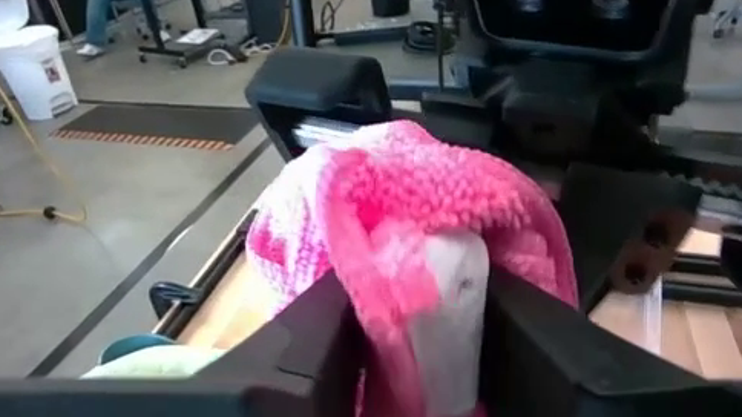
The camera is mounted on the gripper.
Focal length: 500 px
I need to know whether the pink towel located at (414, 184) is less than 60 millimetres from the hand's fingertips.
yes
